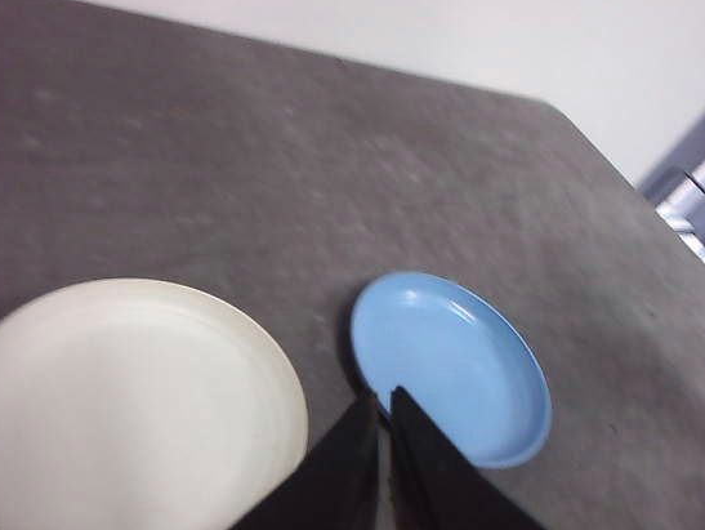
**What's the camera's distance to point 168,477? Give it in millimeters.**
~368 millimetres.

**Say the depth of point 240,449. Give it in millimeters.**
~397 millimetres.

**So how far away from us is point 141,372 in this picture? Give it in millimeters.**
~410 millimetres.

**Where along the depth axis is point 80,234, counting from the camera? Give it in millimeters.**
~470 millimetres.

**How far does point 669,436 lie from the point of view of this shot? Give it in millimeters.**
~612 millimetres.

